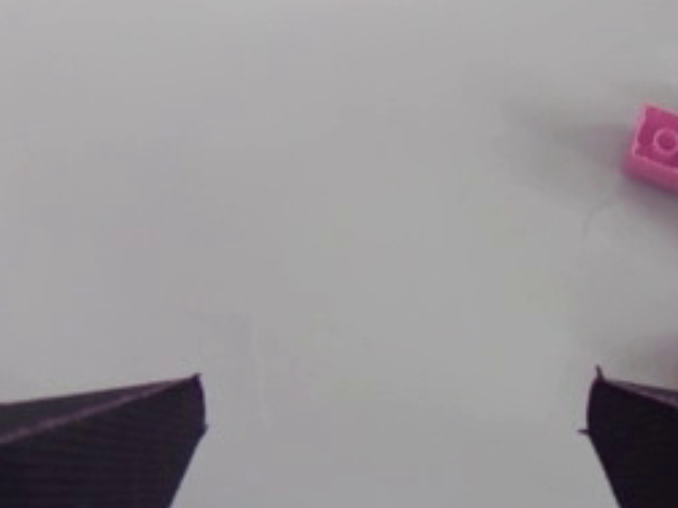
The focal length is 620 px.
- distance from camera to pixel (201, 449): 28.5 cm.
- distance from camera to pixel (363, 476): 26.3 cm.
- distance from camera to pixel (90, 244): 34.1 cm.
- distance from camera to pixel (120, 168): 35.3 cm.
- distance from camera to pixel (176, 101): 35.9 cm.
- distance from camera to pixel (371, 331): 28.3 cm.
